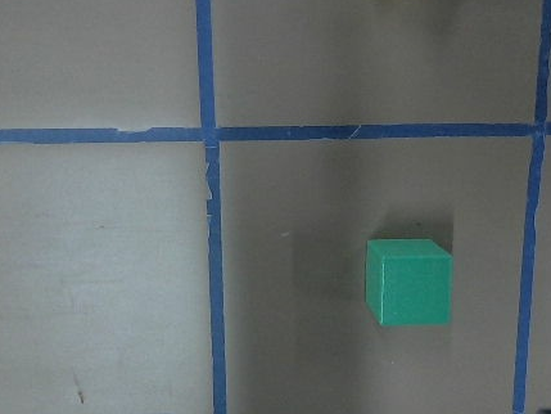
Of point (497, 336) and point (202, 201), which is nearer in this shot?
point (202, 201)

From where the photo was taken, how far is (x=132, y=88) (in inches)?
16.16

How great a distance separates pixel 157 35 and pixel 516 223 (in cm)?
29.5

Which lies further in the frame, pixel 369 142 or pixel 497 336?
pixel 497 336

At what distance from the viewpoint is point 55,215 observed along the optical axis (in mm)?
424

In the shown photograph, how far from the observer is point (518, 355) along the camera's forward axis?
18.38 inches

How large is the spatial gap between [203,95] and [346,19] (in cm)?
11.1

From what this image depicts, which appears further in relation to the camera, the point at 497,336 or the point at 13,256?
the point at 497,336

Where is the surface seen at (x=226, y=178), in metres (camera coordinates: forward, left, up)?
(0.426, 0.035, 0.021)

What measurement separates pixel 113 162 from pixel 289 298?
6.31 inches

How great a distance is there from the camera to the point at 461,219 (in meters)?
0.442

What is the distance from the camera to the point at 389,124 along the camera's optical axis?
426 mm

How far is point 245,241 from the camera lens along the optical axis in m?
0.435

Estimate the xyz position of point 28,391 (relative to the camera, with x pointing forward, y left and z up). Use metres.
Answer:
(0.447, 0.182, -0.136)

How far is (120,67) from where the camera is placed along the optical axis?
1.337 ft

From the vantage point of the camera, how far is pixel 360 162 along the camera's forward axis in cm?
43.0

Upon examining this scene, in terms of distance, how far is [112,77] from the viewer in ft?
1.340

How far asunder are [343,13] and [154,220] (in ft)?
0.642

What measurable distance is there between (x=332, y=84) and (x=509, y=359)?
0.850ft

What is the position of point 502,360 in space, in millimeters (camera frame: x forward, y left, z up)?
(467, -181, -123)

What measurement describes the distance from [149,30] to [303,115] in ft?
0.387
